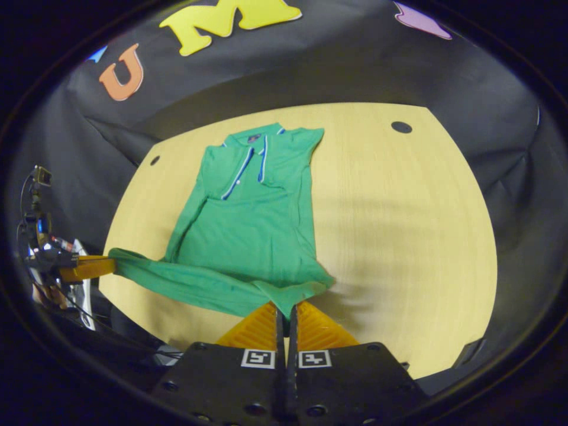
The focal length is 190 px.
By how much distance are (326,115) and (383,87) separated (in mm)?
209

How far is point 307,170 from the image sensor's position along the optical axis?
0.364m

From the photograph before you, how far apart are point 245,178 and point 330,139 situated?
0.219 meters

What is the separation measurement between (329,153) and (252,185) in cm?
18.0

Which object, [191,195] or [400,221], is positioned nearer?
[400,221]

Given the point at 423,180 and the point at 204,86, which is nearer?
the point at 423,180

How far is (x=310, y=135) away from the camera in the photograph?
1.376ft

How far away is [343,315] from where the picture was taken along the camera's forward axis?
22.1 cm

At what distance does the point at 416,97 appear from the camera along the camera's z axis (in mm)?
359

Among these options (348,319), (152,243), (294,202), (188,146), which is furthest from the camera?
(188,146)

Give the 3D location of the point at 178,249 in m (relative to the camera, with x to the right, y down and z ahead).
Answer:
(-0.216, 0.083, 0.339)

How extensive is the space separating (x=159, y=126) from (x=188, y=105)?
8.29 inches

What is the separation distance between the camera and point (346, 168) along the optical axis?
34.7 cm

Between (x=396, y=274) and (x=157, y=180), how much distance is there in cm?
69.2

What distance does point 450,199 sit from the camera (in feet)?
0.825

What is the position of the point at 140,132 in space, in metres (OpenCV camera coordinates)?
(-0.655, -0.418, 0.601)

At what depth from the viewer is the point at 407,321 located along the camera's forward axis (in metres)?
0.186

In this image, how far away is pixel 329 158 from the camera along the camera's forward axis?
37.1cm

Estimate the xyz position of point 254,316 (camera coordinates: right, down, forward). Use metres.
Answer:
(-0.020, 0.078, 0.108)

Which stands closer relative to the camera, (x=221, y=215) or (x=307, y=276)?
(x=307, y=276)

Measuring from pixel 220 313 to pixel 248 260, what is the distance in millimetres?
120

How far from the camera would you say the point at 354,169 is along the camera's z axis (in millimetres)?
342

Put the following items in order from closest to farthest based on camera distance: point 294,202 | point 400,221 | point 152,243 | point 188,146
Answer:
point 400,221
point 294,202
point 152,243
point 188,146
